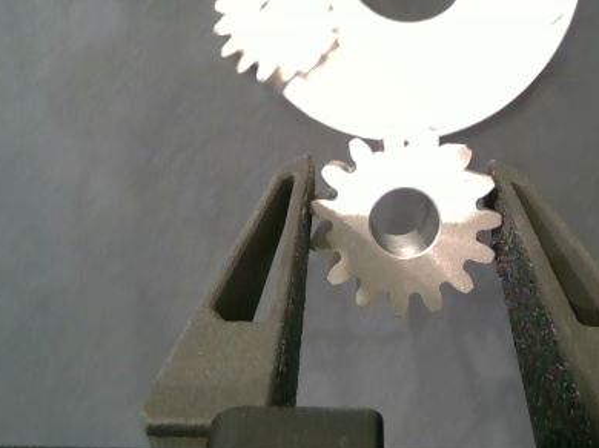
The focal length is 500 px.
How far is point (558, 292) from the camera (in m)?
0.084
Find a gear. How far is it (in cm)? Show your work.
Position in the image: (400, 266)
Opposite edges: (405, 312), (408, 142)
Apparent size = √((408 - 405)² + (312 - 142)²) = 170 px
True size ≈ 3.7 cm
Depth = focal length × true size / apparent size = 500 × 3.7 / 170 = 10.9 cm
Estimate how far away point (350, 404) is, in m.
0.215
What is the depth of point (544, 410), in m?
0.083
